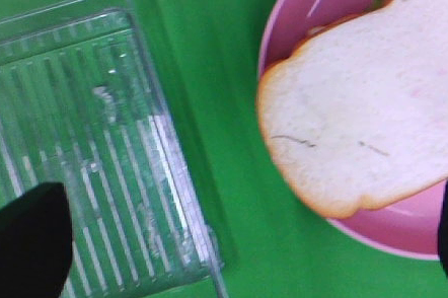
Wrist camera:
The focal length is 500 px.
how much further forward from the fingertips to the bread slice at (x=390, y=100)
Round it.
0.16 m
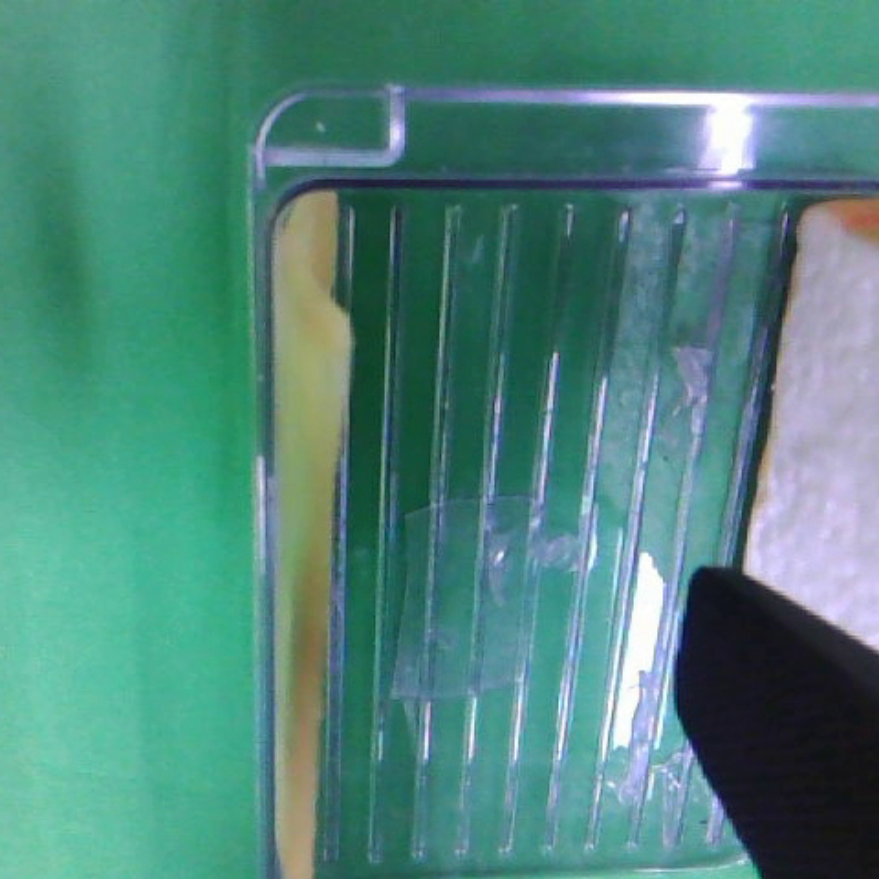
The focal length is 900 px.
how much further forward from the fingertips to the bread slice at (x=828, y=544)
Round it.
0.05 m
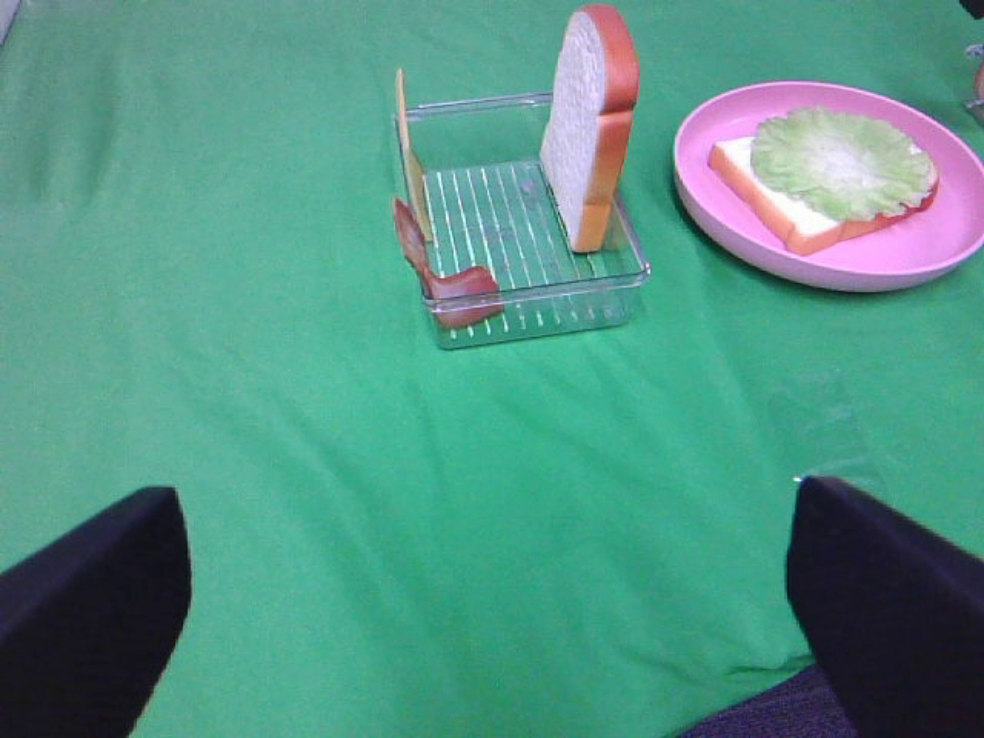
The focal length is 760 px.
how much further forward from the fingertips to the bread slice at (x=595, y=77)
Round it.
0.36 m
